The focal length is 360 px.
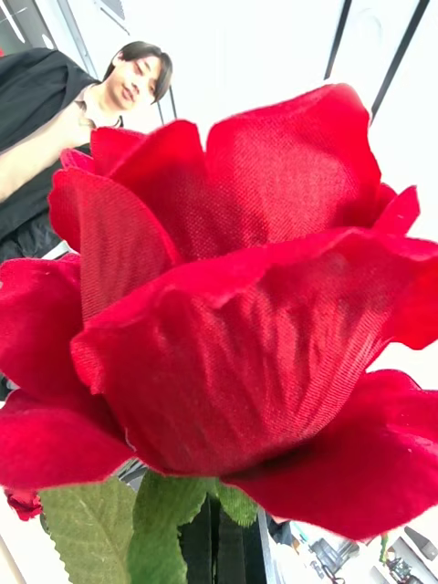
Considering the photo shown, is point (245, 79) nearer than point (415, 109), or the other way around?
point (415, 109)

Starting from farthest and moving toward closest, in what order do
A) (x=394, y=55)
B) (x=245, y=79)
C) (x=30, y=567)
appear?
(x=245, y=79) → (x=394, y=55) → (x=30, y=567)

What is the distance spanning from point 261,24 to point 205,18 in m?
0.445

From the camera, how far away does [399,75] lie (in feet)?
5.079

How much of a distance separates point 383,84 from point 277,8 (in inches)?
25.88

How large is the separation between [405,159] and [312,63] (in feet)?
2.225

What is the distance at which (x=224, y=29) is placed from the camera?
2.066 metres

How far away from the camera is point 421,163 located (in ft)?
5.600

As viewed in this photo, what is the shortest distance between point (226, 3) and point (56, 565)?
8.129ft

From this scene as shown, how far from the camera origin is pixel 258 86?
7.026ft

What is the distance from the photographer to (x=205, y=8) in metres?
2.064

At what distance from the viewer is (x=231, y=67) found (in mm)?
2205

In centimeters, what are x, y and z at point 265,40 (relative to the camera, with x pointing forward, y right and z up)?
(191.0, 26.4, 135.9)

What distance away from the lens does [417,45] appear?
1431 millimetres

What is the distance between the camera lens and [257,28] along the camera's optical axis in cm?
189.8

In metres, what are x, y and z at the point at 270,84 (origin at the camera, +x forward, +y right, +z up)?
(2.065, 0.312, 1.211)
